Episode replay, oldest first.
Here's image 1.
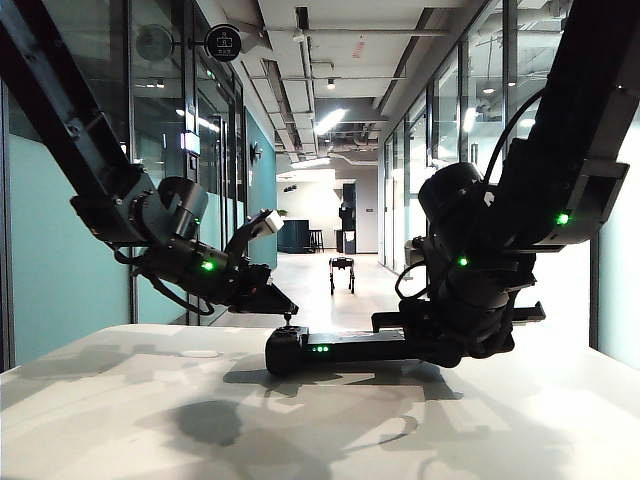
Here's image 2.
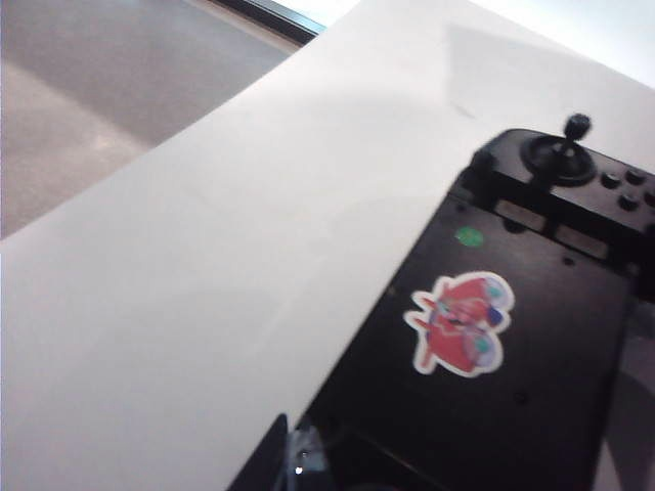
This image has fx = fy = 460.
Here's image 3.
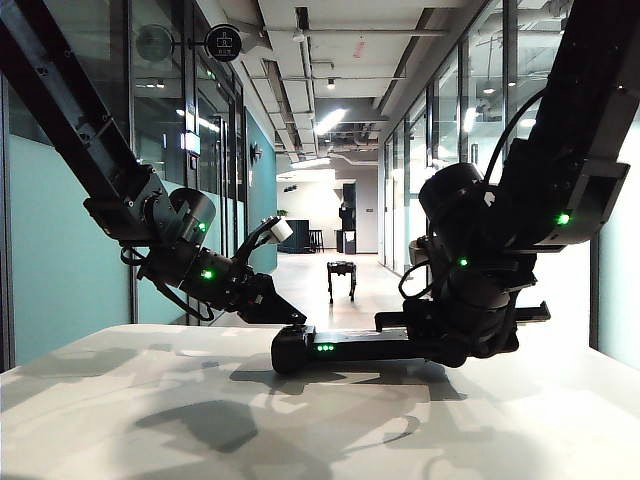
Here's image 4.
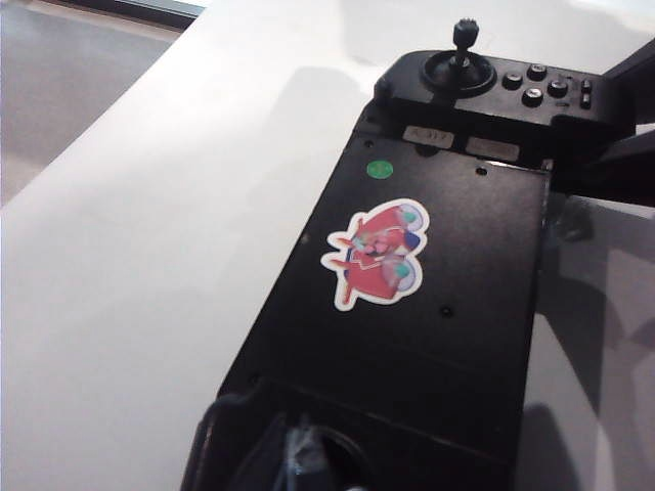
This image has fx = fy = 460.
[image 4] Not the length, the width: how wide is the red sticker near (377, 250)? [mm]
Approximately 34 mm.
